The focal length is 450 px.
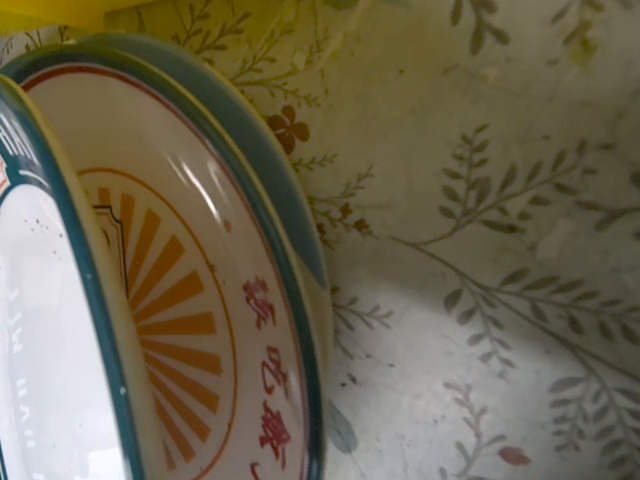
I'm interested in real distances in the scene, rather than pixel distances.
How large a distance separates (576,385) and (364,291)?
2.17 inches

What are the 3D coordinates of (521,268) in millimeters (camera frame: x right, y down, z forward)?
(48, 8, 139)

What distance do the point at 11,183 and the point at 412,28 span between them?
11.8 centimetres

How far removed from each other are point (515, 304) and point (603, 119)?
0.044m

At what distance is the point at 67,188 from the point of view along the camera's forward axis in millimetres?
70

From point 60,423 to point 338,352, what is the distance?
0.329ft

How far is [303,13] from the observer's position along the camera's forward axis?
148 millimetres

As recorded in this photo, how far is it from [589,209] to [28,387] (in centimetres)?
17.7

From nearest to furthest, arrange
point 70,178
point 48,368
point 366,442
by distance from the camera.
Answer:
point 70,178
point 48,368
point 366,442

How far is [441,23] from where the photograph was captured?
137 mm

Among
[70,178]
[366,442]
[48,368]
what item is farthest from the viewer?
[366,442]

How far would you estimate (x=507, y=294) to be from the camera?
14.1cm

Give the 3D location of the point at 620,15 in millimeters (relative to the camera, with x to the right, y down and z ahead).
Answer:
(59, -44, 126)

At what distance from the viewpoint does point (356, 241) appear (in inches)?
5.99

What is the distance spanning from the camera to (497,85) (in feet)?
0.443

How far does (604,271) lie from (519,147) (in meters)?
0.034

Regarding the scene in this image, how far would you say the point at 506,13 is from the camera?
13.2 cm

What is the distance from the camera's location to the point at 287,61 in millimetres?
152

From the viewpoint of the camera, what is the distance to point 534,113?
13.4cm

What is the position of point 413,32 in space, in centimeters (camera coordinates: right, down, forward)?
(2.2, -5.1, 13.9)

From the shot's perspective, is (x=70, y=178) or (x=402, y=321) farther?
(x=402, y=321)

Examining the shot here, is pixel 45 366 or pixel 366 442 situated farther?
pixel 366 442
